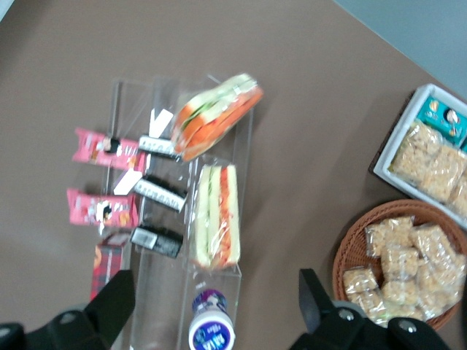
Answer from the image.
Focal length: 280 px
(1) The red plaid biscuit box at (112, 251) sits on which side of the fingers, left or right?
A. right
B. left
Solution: B
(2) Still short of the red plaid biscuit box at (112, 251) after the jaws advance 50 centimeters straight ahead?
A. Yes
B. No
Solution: B
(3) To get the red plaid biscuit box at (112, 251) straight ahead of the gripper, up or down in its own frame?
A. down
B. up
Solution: A
